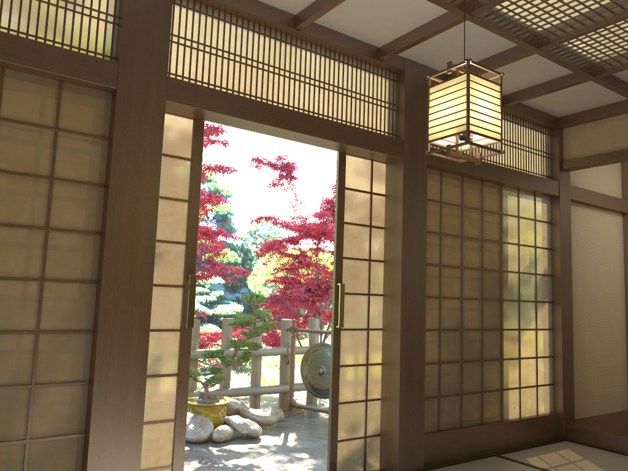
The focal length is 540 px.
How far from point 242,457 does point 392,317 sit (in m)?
1.71

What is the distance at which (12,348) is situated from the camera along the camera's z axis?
253cm

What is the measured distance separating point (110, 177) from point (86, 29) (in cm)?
80

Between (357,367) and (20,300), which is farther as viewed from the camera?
(357,367)

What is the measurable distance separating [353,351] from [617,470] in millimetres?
2161

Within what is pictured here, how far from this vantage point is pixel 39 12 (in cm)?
271

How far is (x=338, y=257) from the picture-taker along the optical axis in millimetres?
3805

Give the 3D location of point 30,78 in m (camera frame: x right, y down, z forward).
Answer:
(-1.39, -0.77, 2.66)

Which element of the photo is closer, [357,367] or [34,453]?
[34,453]

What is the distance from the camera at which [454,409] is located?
423 centimetres

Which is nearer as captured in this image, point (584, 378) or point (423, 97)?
point (423, 97)

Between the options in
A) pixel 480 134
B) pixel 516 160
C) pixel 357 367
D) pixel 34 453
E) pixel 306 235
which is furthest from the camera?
pixel 306 235

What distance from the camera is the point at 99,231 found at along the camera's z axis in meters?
2.80

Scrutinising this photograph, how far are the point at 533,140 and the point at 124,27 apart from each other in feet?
12.5

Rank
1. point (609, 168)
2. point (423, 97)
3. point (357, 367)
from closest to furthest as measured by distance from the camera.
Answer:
point (357, 367), point (423, 97), point (609, 168)

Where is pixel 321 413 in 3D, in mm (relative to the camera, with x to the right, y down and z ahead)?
(86, 2009, 6132)

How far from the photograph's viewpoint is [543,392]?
491cm

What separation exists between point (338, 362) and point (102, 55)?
2394mm

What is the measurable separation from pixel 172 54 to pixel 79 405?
6.39 ft

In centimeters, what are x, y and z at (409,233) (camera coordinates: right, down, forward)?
(69, -1, 395)

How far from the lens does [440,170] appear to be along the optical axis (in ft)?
14.2

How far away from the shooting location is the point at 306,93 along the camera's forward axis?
363 cm

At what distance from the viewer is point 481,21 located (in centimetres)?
332
